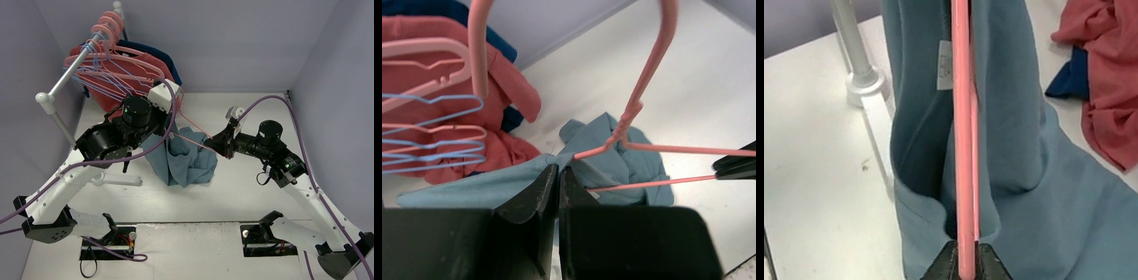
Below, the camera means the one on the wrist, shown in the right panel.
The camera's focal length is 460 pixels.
[request] If I'm looking through this camera, how far away is point x=954, y=274 (centimeters)? No need to be exact. Digits only.
[reply] 11
[request] What is the distance between the camera and point x=869, y=199 (centimeters)? No need to be exact. Digits only.
[reply] 55
[request] What distance separates point x=799, y=197 from point x=1110, y=5 (centimeters)? No need to be exact. Digits only.
[reply] 48
[request] does point x=1131, y=11 exceed 30 centimetres in distance from the camera
Yes or no?
[reply] Yes.
[request] Is it more than 40 centimetres from the camera to point x=1110, y=5? Yes or no?
[reply] Yes.
[request] Please report the distance between the lens and point x=866, y=158. Report lengths in centimeters. No need to be exact. Digits only.
[reply] 60
